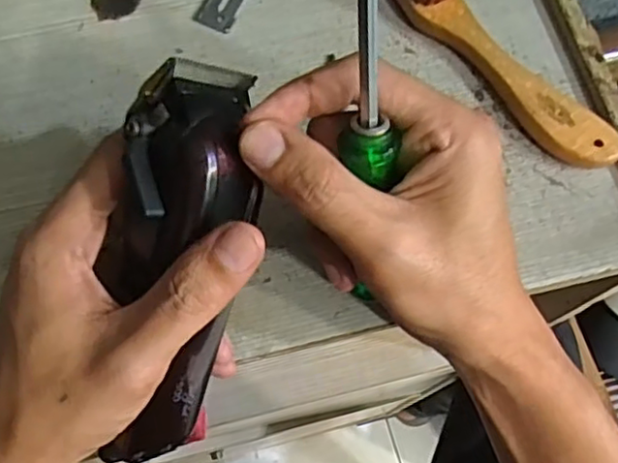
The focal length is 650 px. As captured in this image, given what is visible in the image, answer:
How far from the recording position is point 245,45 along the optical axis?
362 millimetres

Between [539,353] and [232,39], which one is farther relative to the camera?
[232,39]

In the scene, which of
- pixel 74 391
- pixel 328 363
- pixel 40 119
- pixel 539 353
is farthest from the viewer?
pixel 328 363

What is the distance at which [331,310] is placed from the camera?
31.3cm

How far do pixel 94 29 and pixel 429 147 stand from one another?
8.60 inches

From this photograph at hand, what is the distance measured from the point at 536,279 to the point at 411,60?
0.14 meters

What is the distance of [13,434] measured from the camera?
0.752ft

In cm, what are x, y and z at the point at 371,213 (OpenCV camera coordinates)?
(2.2, -0.6, 23.6)

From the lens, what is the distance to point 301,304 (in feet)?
1.03

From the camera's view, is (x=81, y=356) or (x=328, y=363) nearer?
(x=81, y=356)

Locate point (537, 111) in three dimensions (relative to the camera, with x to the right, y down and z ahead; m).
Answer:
(0.116, -0.061, 0.340)

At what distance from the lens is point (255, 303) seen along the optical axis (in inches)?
12.24

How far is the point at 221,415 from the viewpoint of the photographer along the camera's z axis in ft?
1.81

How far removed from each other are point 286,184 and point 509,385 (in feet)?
0.42

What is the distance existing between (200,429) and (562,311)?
0.30 meters

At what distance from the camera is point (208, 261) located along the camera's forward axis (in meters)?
0.23

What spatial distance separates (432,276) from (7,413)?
0.536 ft

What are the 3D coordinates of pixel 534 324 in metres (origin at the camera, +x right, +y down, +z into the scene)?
(0.092, 0.038, 0.268)

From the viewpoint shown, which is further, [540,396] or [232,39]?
[232,39]

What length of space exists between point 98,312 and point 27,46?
193 millimetres

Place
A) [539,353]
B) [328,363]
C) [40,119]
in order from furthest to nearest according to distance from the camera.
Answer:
[328,363] → [40,119] → [539,353]

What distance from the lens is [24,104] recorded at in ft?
1.13

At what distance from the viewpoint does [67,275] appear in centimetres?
23.8
